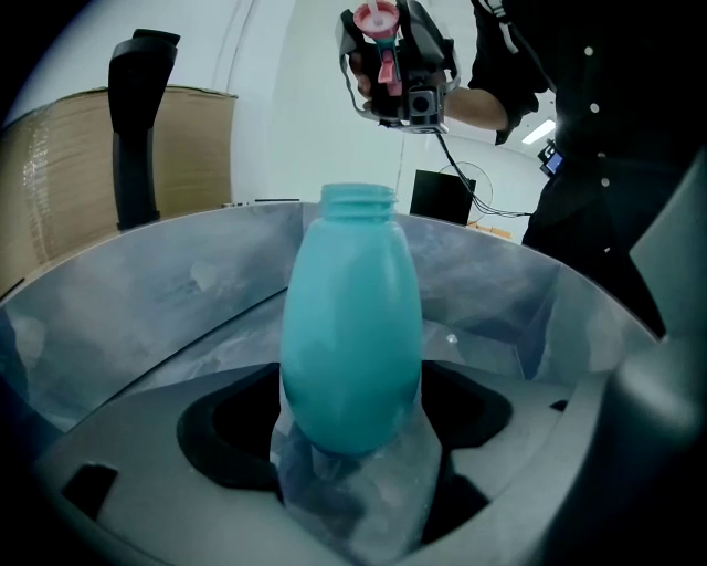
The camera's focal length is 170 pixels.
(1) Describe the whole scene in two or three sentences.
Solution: A teal bottle with an open threaded neck stands between the jaws of a gripper in the foreground. Behind it, a person in a dark buttoned shirt holds another device with a pink sprayer top in it. The room has pale walls, and there is a large brown cardboard surface on the left.
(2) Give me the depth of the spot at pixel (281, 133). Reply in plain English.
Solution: Close to 43.7 cm.
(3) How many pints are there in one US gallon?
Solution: There are 8 pints in one US gallon.
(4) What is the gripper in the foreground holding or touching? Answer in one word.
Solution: Bottle
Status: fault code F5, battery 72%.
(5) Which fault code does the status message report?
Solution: The status message reports fault code F5.
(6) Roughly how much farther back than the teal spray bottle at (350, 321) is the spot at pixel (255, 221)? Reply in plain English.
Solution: The spot at pixel (255, 221) is 11.7 cm farther back.
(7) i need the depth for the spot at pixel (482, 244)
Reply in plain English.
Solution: Roughly 15.7 cm.
